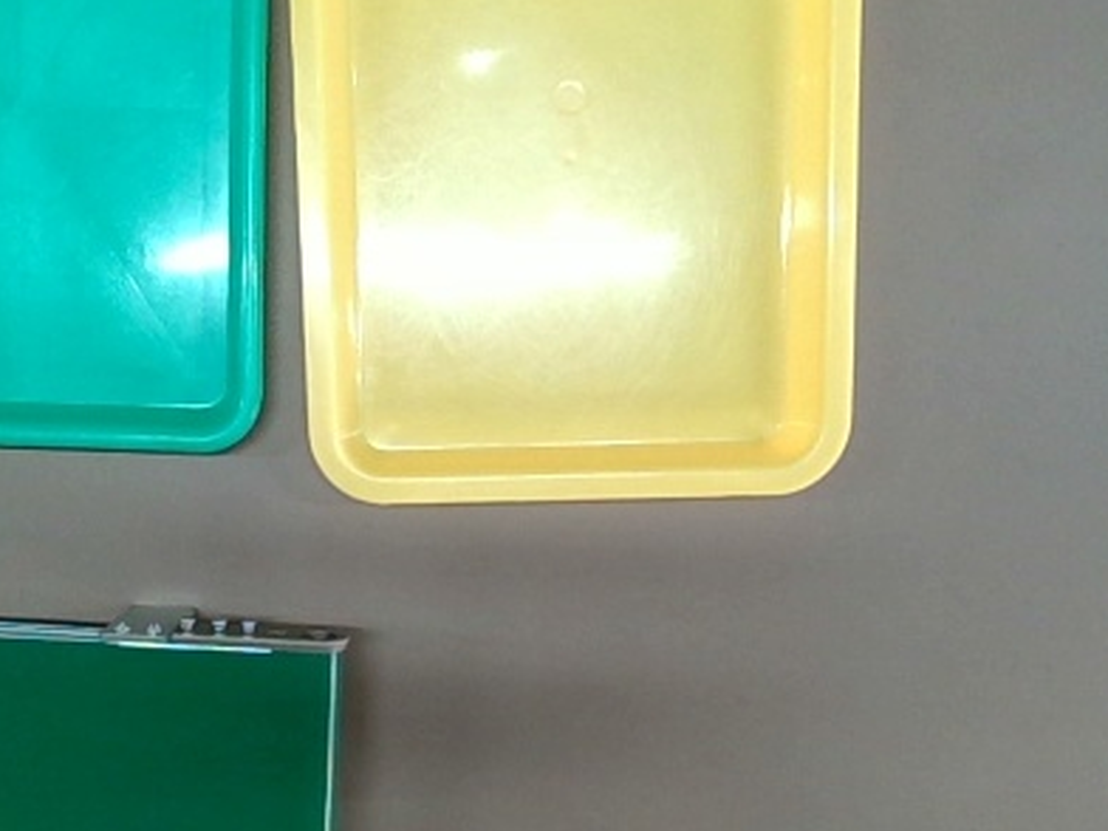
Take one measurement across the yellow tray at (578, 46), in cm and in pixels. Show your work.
Real size ≈ 26.3 cm
Opposite edges: (301, 169), (855, 169)
Size in pixels = 855 - 301 = 554 px
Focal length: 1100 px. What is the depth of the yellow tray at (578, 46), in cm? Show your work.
Depth = focal length × real size / size in pixels = 1100 × 26.3 / 554 = 52.2 cm
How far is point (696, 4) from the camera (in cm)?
53.2
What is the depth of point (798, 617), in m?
0.570
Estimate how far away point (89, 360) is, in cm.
55.9
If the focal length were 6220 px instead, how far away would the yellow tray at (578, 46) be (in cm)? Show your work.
Depth = focal length × real size / size in pixels = 6220 × 26.3 / 554 = 295.3 cm
